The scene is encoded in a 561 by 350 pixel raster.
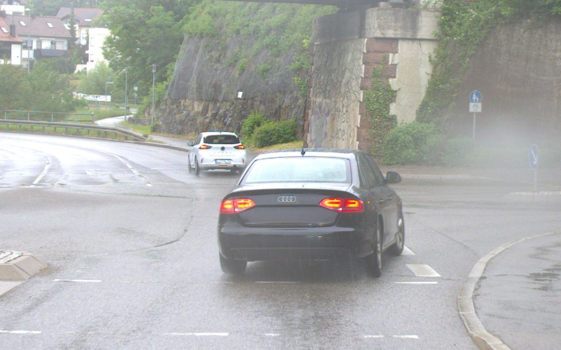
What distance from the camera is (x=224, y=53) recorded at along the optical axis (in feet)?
258

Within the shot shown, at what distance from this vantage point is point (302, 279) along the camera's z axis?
47.3 feet

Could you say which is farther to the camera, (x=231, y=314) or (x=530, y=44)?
(x=530, y=44)

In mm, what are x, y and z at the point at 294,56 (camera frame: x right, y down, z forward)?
(661, -5711, 67201)

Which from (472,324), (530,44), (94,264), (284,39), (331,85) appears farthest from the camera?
(284,39)

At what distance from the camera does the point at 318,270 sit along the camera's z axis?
14082mm

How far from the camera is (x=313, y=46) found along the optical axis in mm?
65343

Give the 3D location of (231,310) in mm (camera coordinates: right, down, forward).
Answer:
(-433, 1195, 12349)

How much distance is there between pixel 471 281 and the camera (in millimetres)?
14764

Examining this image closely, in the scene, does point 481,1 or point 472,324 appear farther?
point 481,1

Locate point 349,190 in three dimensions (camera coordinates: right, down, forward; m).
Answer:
(0.71, 0.16, 14.18)

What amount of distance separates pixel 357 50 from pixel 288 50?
1724 cm

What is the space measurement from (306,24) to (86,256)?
50.9 m

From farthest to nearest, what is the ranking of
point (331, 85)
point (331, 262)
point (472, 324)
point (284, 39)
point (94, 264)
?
1. point (284, 39)
2. point (331, 85)
3. point (94, 264)
4. point (331, 262)
5. point (472, 324)

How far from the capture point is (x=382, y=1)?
5213 centimetres

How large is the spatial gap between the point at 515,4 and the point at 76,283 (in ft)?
114

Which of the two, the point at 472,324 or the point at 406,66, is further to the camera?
the point at 406,66

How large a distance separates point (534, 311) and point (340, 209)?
2.68 meters

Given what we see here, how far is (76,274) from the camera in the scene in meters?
15.3

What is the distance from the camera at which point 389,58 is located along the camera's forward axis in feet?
157

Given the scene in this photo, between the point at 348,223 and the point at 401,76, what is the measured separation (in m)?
34.3

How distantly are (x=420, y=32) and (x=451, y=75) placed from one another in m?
1.84

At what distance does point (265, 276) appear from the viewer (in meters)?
15.1
